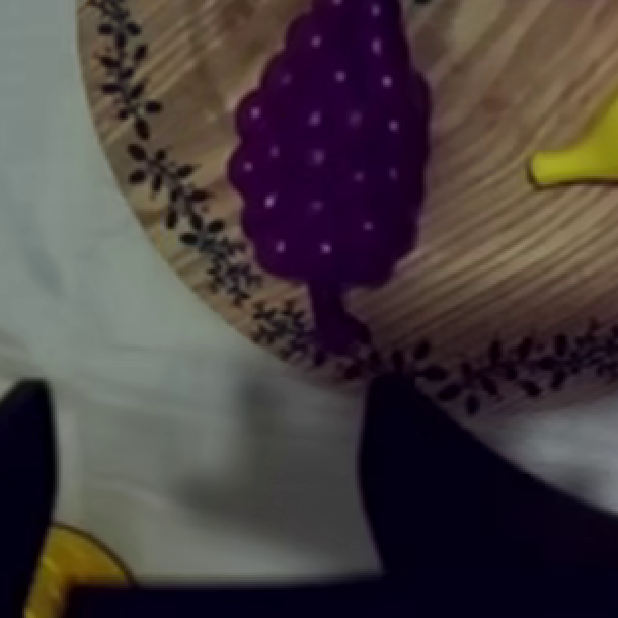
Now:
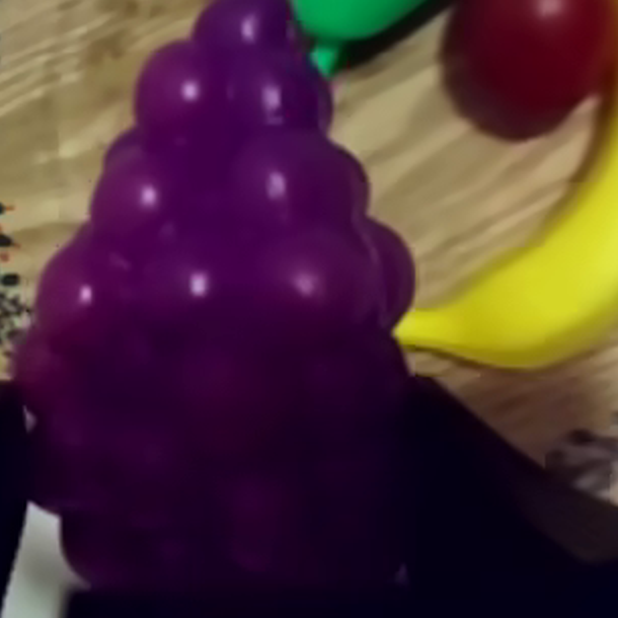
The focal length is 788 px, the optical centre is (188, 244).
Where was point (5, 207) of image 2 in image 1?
[193, 167]
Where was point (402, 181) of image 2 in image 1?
[517, 49]
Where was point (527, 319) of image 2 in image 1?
out of view
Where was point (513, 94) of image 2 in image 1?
out of view
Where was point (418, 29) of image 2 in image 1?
out of view
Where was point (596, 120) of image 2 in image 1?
out of view
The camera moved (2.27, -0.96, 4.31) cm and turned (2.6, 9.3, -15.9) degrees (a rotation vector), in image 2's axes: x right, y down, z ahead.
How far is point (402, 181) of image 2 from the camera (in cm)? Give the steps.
Match in image 1: (517, 49)
Lens distortion: too large to triangulate
Estimated depth ≈ 24.4 cm
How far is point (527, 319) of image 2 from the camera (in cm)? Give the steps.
Match in image 1: out of view, so can't triangulate
Estimated depth ≈ 20.3 cm
